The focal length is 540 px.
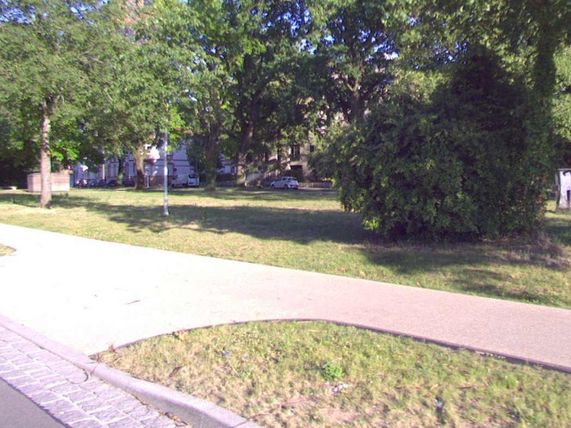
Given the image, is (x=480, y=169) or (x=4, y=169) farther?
(x=4, y=169)

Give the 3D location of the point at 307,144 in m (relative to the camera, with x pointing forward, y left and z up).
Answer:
(71.72, -2.98, 8.92)

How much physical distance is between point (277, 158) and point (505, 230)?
65.7 meters

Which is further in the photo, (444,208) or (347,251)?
(347,251)

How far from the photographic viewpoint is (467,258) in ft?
25.0

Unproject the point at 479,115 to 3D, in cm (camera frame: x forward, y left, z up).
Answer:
(960, -359, 177)

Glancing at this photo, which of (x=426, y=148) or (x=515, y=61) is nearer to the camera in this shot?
(x=426, y=148)

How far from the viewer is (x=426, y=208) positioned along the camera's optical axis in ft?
29.1

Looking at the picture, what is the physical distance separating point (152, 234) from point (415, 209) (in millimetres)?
6957

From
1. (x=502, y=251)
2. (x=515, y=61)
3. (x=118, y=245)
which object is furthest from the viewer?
(x=118, y=245)

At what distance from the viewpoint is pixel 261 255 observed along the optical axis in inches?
386

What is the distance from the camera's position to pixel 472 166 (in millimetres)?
8441

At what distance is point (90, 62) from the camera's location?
24692mm

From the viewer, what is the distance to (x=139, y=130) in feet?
78.7

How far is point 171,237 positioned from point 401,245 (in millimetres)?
5769

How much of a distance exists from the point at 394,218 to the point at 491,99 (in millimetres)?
2937

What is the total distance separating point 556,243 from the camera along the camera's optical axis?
756 centimetres

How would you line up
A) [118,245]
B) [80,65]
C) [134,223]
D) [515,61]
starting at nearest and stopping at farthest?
[515,61]
[118,245]
[134,223]
[80,65]

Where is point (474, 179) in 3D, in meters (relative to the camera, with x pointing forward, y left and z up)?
(8.40, -3.04, 0.53)

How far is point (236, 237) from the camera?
11873 millimetres

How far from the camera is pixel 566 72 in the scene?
15641 mm

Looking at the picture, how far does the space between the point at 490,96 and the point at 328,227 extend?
5.11m

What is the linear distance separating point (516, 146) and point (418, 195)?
7.96ft
